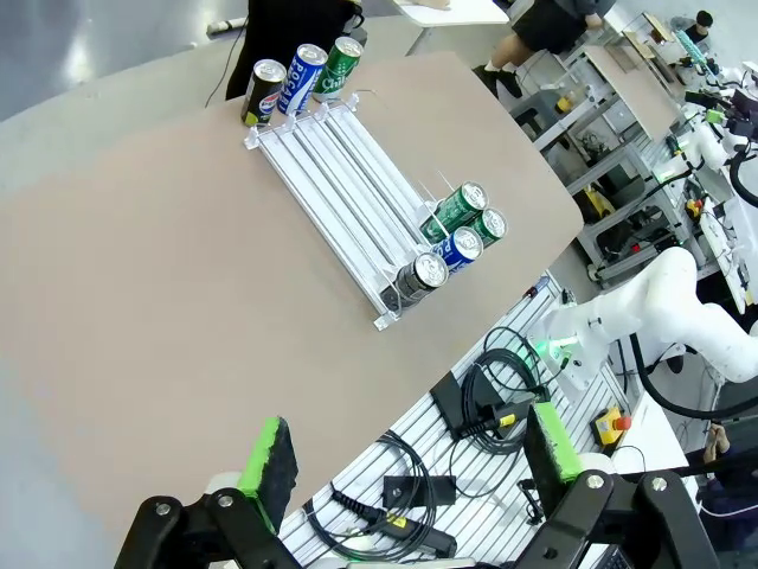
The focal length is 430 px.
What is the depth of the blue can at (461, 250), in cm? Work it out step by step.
True size ≈ 4.6 cm
Edges: (450, 235), (469, 262)
Size in the image = √((469 - 450)² + (262 - 235)²) = 33 px
Distance = focal length · true size / size in the image = 430 · 4.6 / 33 = 59.9 cm
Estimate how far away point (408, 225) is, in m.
0.738
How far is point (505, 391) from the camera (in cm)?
90.3
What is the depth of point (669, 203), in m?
1.807
